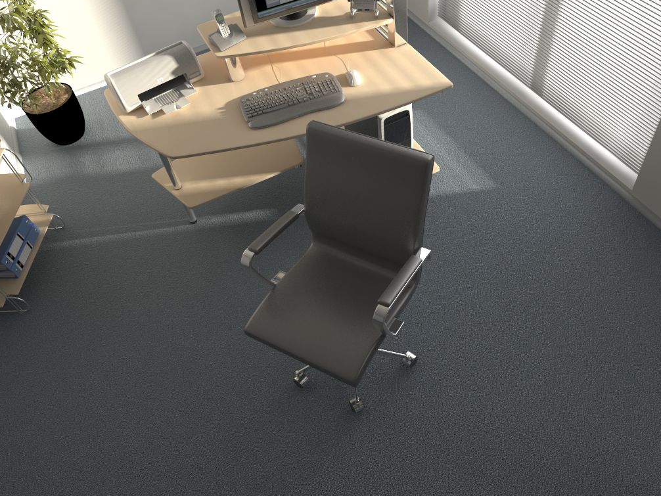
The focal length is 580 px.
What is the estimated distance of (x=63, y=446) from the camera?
2.57 m

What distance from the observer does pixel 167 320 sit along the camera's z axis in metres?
2.92

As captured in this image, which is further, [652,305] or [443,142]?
[443,142]

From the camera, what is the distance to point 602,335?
8.50 ft

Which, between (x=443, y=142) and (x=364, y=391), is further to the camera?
(x=443, y=142)

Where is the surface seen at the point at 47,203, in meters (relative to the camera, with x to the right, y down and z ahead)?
(-1.74, -0.27, 3.58)

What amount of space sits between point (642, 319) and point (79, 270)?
2.85m

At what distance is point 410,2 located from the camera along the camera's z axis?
436cm

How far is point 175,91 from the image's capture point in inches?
113

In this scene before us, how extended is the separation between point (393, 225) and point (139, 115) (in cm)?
145

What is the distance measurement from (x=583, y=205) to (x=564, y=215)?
13 cm

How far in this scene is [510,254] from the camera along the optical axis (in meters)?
2.93

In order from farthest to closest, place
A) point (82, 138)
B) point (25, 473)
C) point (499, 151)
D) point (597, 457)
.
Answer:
point (82, 138), point (499, 151), point (25, 473), point (597, 457)

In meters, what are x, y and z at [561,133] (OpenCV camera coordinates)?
(1.33, -0.66, 3.36)

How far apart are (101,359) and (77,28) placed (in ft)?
7.99

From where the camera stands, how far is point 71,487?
2.44 metres

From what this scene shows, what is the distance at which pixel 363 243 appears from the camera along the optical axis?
225cm

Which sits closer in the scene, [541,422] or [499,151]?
[541,422]

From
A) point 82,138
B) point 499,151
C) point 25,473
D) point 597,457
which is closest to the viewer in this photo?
point 597,457

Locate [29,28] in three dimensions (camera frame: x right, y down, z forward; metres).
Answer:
(-1.80, -1.31, 3.48)

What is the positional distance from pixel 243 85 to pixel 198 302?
111 centimetres

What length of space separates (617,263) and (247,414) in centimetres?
189

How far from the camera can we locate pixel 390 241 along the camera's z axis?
84.7 inches
